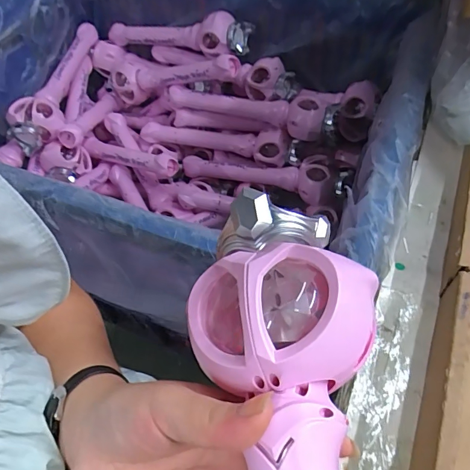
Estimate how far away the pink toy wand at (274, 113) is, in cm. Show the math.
Endpoints: (170, 86), (322, 124)
Real span ≈ 33.3 cm
Span in the image = √((322 - 170)² + (124 - 86)²) = 157 px
Focal length ≈ 410 px
Distance from the camera = focal length · real span / span in the image = 410 · 33.3 / 157 = 87.0 cm
